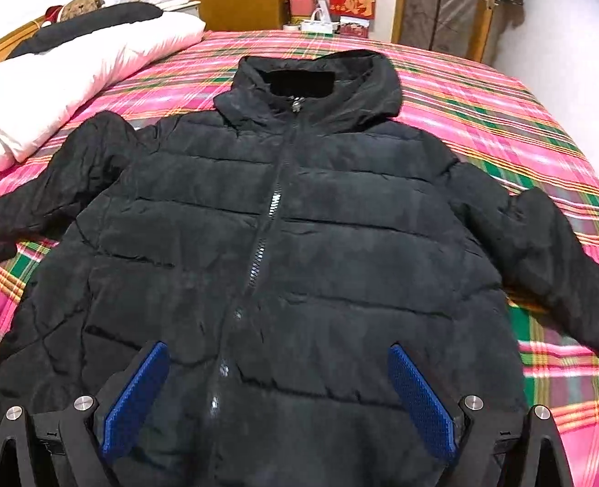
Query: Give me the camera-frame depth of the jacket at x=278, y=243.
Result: 24.2 centimeters
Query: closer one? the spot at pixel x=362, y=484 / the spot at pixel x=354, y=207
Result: the spot at pixel x=362, y=484
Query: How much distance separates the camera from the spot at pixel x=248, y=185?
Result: 28.4 centimeters
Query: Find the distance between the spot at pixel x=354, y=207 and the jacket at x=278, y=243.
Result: 8.2 centimeters
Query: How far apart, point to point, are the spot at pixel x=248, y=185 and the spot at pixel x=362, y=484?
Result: 28.0 centimeters
